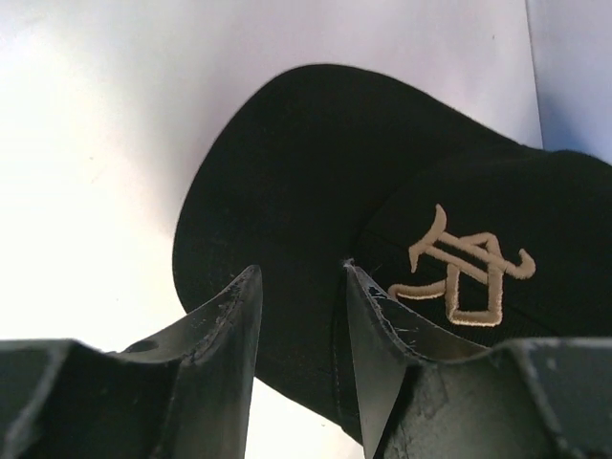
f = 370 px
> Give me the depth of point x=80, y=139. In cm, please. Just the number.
18.4
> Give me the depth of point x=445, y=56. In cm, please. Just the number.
35.3
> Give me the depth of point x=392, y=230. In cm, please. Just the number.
15.0
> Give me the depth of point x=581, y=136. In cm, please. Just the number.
57.5
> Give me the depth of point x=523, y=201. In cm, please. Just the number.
13.8
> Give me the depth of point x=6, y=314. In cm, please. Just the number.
18.7
